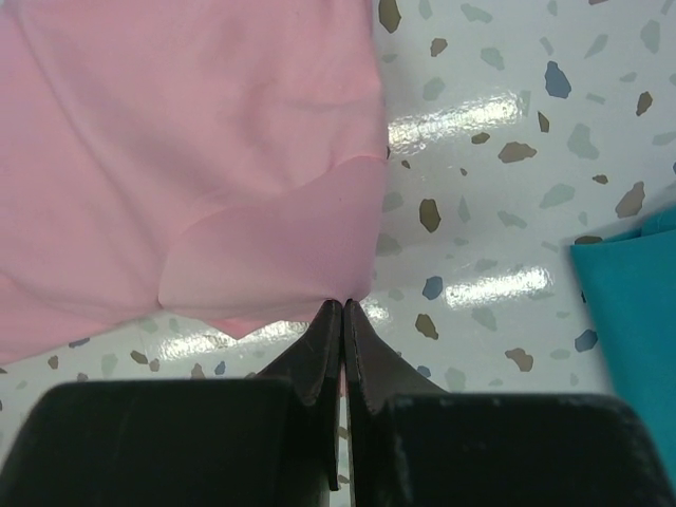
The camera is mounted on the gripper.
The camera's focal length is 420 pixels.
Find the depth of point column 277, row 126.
Close to 24.1 cm.
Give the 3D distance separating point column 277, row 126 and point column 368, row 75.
Roughly 5.9 cm in a straight line.
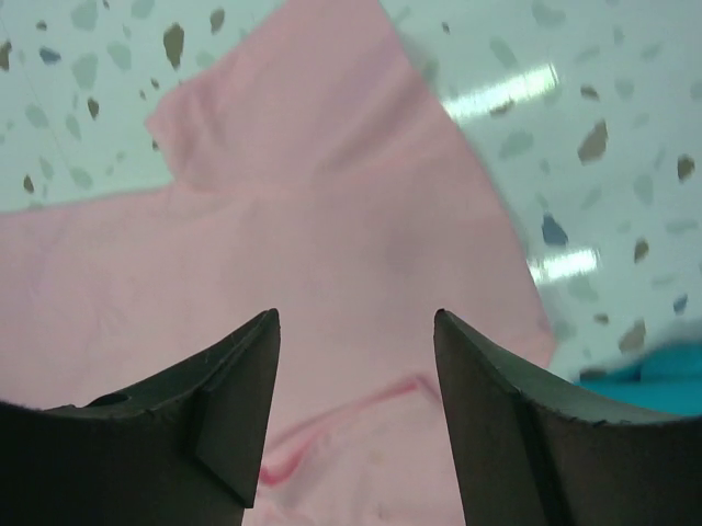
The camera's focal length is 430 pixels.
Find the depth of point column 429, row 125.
Close to 24.9 cm.
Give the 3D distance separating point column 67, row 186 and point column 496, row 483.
Roughly 33.7 cm in a straight line.
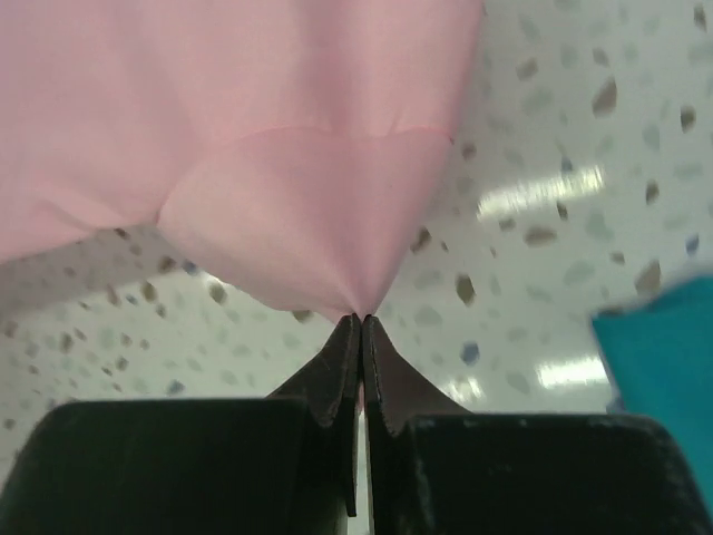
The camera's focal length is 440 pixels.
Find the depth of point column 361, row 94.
Close to 23.7 cm.
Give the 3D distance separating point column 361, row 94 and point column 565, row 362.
Roughly 21.6 cm in a straight line.
